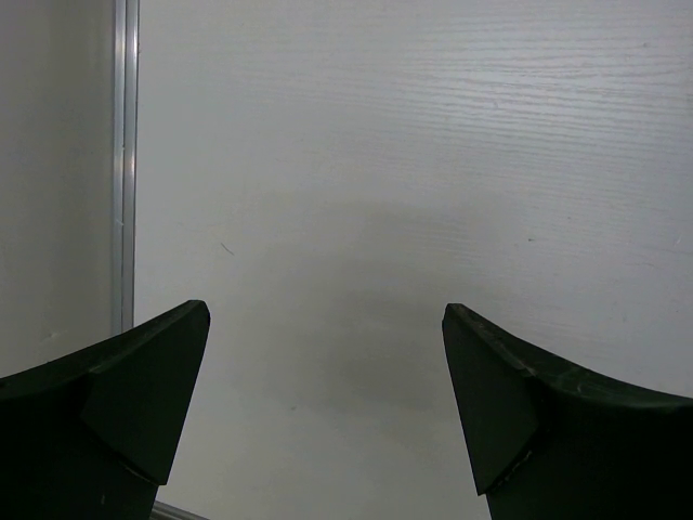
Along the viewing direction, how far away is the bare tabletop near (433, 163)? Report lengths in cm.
That's 28.0cm.
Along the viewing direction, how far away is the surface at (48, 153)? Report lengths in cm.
That's 34.1cm.
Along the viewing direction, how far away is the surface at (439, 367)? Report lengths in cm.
That's 30.2cm.
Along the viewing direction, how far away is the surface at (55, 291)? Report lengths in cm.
That's 36.6cm.
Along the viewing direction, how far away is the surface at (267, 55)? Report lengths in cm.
That's 30.0cm.
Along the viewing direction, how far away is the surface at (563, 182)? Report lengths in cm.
That's 26.0cm.
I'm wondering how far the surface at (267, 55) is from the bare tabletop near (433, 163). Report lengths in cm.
Straight line: 14.0cm.
